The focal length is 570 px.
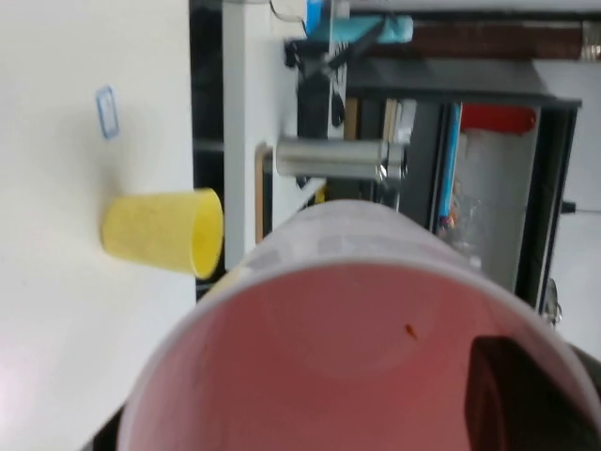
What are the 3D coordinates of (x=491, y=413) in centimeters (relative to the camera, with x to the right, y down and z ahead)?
(3.3, 3.2, 10.0)

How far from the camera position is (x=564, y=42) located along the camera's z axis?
216.3 cm

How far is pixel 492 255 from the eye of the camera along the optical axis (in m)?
2.389

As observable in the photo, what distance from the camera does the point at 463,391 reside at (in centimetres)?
14.3

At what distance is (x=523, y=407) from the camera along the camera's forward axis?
0.279 feet

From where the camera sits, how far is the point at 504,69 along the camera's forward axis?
229.3cm

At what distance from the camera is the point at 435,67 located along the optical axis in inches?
91.51

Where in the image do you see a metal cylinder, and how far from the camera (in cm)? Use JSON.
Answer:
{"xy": [338, 160], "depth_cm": 92.7}

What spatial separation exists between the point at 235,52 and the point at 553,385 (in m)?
0.770

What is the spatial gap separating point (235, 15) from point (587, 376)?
0.777 m

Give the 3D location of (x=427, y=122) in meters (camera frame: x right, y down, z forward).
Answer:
(0.476, -0.413, 2.180)

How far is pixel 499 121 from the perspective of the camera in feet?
7.222

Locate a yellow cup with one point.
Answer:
[164, 230]

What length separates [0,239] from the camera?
0.402m

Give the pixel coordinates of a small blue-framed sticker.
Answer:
(108, 112)

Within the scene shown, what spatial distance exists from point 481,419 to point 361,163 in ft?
2.713
